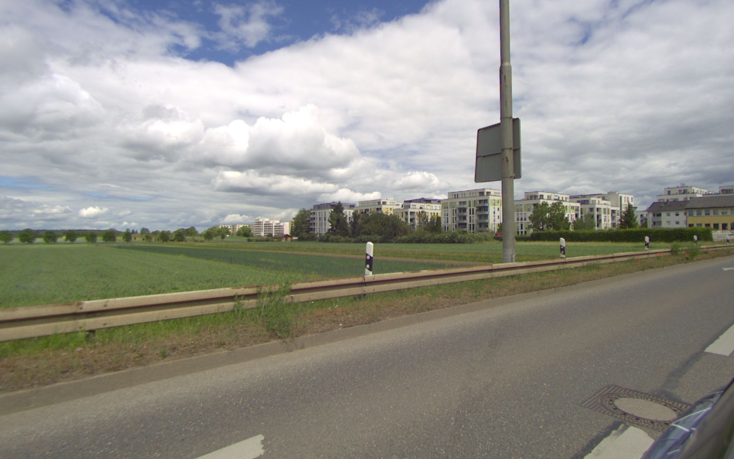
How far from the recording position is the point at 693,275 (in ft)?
44.2

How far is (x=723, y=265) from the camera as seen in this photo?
17.4m

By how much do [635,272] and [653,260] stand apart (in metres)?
3.39

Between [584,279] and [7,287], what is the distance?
2130 cm

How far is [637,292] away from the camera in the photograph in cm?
978

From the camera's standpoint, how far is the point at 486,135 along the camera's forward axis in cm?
1146

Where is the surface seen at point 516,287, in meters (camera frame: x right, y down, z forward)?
(3.13, 1.16, 8.60)

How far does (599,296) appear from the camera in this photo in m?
9.18

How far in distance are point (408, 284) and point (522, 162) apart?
5.04 meters

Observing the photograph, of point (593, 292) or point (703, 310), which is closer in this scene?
point (703, 310)

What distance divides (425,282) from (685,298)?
5.91 meters

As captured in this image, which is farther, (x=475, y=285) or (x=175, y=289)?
(x=175, y=289)

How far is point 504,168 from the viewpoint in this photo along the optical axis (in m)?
10.4

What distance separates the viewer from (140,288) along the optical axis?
17.0 meters

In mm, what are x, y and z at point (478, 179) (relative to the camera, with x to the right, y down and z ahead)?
(3169, -1372, 11593)

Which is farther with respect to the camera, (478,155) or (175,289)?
(175,289)

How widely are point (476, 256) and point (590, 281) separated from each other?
123 ft

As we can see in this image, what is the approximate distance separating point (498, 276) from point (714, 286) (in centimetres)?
651

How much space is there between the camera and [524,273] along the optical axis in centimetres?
1010

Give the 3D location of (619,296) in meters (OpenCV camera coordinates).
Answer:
(5.58, 1.42, 9.14)

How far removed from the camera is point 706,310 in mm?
7839

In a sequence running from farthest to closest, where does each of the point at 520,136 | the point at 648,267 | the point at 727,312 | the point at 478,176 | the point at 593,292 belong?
the point at 648,267, the point at 478,176, the point at 520,136, the point at 593,292, the point at 727,312

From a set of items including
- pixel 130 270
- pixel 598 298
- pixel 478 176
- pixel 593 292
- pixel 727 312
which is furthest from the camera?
pixel 130 270
